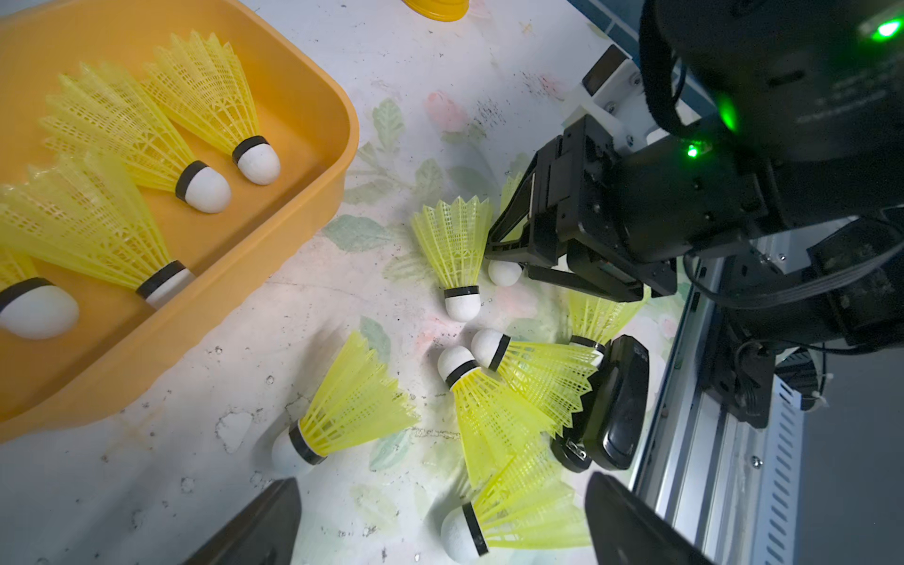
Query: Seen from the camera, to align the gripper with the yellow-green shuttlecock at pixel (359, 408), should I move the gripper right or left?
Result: Left
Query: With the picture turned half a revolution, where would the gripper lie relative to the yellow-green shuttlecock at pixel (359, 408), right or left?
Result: Left
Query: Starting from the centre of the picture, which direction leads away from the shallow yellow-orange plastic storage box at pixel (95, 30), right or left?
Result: Right
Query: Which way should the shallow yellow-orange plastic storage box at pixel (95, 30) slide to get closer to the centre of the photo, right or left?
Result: Right
